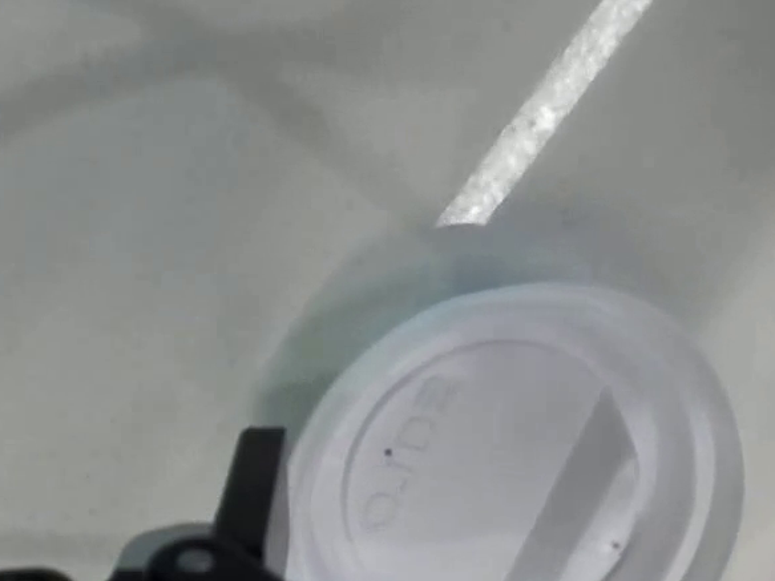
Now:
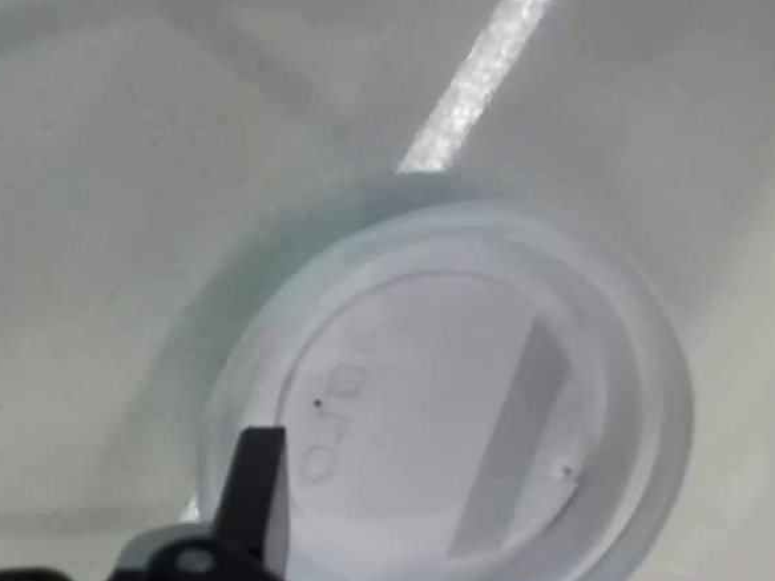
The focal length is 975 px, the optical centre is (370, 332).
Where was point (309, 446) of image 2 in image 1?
[373, 492]
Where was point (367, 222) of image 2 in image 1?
[449, 289]
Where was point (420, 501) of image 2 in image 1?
[472, 562]
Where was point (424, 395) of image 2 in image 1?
[487, 459]
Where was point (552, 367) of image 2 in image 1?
[611, 440]
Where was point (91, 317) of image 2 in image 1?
[176, 362]
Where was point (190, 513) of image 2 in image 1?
hidden
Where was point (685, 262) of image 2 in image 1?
[747, 347]
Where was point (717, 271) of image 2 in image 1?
out of view
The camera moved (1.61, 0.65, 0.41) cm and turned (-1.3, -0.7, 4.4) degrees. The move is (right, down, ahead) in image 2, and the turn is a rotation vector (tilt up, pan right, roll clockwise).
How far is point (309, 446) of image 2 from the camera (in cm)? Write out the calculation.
Match in image 1: (373, 492)
Lens distortion: small
With the camera's turn undone = (373, 492) rotated by (1.3, 0.7, -4.4) degrees = (396, 468)
Disparity in x = 396 - 309 = 87 px
Pixels from centre = 396 - 370 = 26 px
Depth = (focal length * move right - pixels from centre * move ahead) / disparity = (975 * 1.61 - 26 * 0.41) / 87 = (1569.75 - 10.66) / 87 = 1559.09 / 87 = 17.9 cm
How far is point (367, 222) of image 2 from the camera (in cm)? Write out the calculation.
Match in image 1: (449, 289)
Lens distortion: small
With the camera's turn undone = (449, 289) rotated by (1.3, 0.7, -4.4) degrees = (457, 260)
Disparity in x = 457 - 367 = 90 px
Pixels from centre = 457 - 370 = 87 px
Depth = (focal length * move right - pixels from centre * move ahead) / disparity = (975 * 1.61 - 87 * 0.41) / 90 = (1569.75 - 35.67) / 90 = 1534.08 / 90 = 17.0 cm
